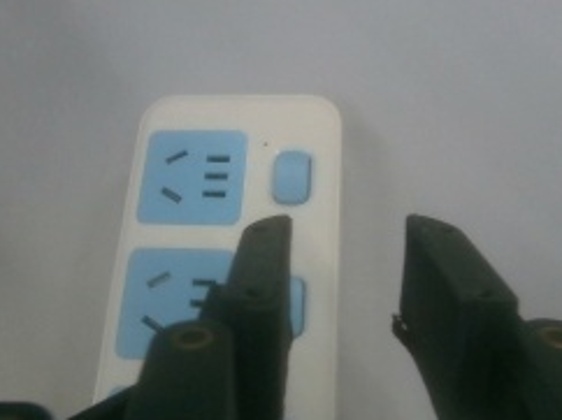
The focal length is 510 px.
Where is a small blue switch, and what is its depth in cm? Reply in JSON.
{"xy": [291, 163], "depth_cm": 16.3}
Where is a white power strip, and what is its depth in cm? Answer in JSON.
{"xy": [238, 158], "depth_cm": 16.7}
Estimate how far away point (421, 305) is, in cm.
8.7
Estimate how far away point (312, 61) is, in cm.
21.1
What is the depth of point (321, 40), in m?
0.214
